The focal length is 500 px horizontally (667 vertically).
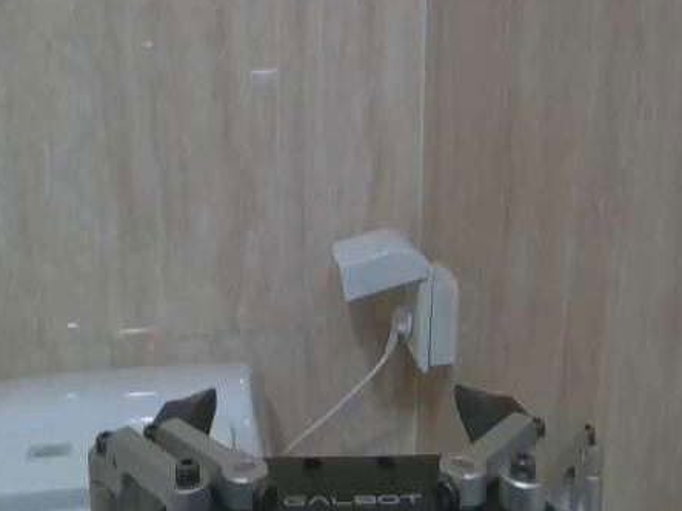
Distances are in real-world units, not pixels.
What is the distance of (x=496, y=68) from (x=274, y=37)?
31.7 centimetres

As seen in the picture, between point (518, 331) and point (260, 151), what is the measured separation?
0.405m

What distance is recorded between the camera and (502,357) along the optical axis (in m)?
0.563

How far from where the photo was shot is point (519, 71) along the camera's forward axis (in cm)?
52.3

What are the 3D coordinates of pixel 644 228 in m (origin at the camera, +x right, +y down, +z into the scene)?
(0.221, -0.015, 0.373)

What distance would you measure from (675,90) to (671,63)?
0.014m

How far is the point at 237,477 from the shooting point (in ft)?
0.418

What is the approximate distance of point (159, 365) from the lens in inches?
29.94

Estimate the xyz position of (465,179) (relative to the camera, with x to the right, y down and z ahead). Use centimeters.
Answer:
(15.6, -7.2, 63.9)

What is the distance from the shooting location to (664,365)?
358mm

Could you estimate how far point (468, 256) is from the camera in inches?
25.16

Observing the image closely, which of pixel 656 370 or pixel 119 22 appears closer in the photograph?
pixel 656 370

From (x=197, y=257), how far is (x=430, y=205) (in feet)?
1.157

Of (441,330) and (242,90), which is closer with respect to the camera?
(441,330)

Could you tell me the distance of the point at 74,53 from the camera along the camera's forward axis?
26.43 inches

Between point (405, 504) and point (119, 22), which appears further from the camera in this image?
point (119, 22)

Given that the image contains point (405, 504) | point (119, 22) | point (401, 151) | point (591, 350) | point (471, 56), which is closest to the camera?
point (405, 504)

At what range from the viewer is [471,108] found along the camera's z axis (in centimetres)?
62.2

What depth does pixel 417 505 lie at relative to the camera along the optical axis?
0.130 m

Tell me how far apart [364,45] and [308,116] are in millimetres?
113

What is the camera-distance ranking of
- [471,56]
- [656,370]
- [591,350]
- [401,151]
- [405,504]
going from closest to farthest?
[405,504], [656,370], [591,350], [471,56], [401,151]

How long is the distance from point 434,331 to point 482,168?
0.172m

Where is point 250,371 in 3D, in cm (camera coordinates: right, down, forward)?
(-12.2, 11.6, 66.7)
